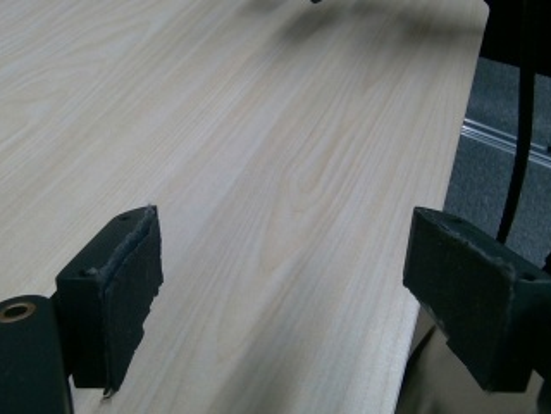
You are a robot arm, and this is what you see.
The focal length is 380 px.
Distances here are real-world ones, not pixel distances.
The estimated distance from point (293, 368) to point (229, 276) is 4.7 cm.
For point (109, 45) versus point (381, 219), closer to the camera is point (381, 219).
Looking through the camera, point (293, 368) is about 15.1 cm away.
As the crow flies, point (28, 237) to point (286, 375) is 13.3 cm.
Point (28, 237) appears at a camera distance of 16.7 cm.
